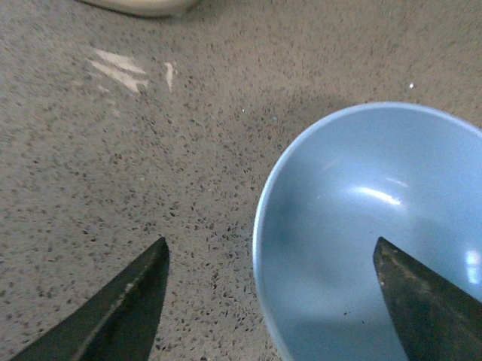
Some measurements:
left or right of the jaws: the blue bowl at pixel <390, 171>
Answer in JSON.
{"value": "right"}
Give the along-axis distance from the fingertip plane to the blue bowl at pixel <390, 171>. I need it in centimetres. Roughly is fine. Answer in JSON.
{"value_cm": 6}
